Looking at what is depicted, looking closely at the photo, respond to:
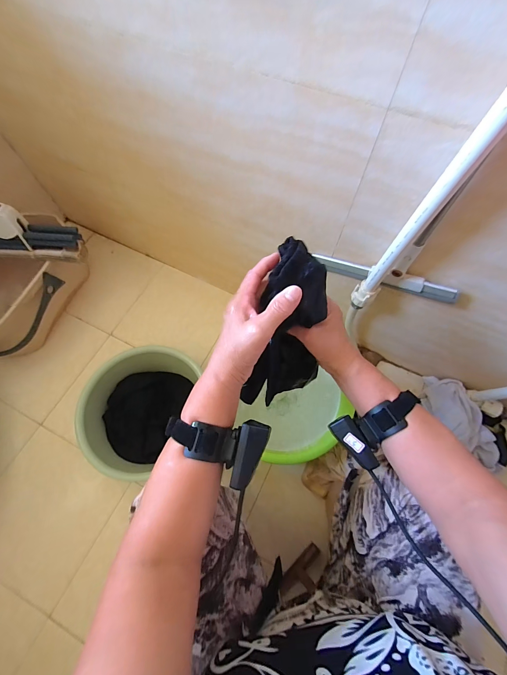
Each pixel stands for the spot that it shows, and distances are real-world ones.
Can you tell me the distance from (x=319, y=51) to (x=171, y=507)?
1.693ft

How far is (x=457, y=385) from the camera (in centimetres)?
69.6

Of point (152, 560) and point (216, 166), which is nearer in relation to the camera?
point (152, 560)

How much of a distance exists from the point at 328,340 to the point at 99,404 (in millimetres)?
592

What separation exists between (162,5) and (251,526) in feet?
2.979

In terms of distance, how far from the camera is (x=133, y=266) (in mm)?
940

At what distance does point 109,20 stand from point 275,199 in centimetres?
33.0

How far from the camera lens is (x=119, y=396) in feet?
2.329

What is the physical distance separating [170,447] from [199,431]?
0.035 metres

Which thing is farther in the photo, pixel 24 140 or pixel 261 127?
pixel 24 140

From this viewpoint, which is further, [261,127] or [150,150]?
[150,150]

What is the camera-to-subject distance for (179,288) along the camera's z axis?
35.63 inches

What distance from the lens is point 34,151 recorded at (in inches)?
31.14

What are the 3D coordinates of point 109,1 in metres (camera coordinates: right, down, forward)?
(-0.192, -0.447, 0.386)

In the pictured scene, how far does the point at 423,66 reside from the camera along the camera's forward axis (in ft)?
0.982

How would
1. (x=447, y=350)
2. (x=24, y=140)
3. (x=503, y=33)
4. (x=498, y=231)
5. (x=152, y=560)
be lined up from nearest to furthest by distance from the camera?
(x=152, y=560) < (x=503, y=33) < (x=498, y=231) < (x=447, y=350) < (x=24, y=140)

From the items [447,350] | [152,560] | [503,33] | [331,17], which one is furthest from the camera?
[447,350]

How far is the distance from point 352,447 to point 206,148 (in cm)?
54.2

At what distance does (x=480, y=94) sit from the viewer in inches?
11.71

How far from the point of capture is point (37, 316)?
2.397ft

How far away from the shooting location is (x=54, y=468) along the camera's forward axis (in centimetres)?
69.5

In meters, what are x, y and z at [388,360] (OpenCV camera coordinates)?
(0.382, 0.068, 0.777)

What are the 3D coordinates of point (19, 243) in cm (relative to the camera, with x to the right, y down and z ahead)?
(-58.6, -23.4, 71.2)
